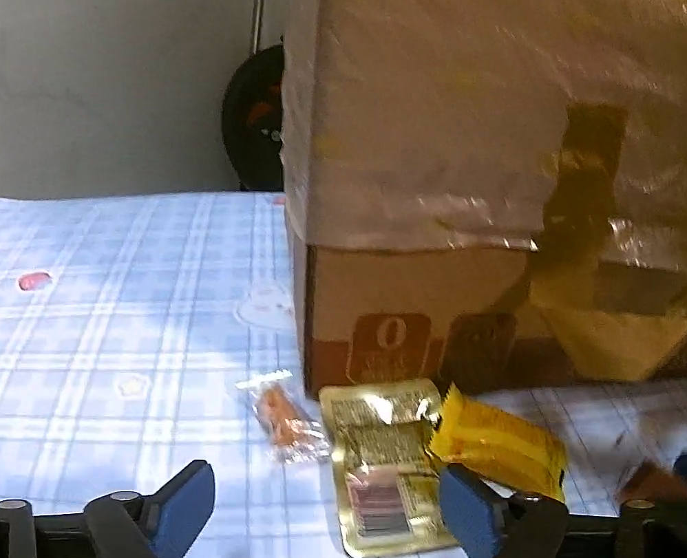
[request] Locate a gold foil packet and estimate the distance from the camera (metres).
[reply] (384,469), 0.209 meters
[request] nearer the camera? the surface at (250,449) or the surface at (571,56)
[reply] The surface at (571,56)
[request] Checking: how far is the surface at (325,128) from my camera right now?
[reply] 0.173 meters
[request] distance from camera to the taped cardboard box at (529,159)?
[reply] 0.187 meters
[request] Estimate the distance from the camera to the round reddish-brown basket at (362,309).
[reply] I can't find the round reddish-brown basket in this picture.
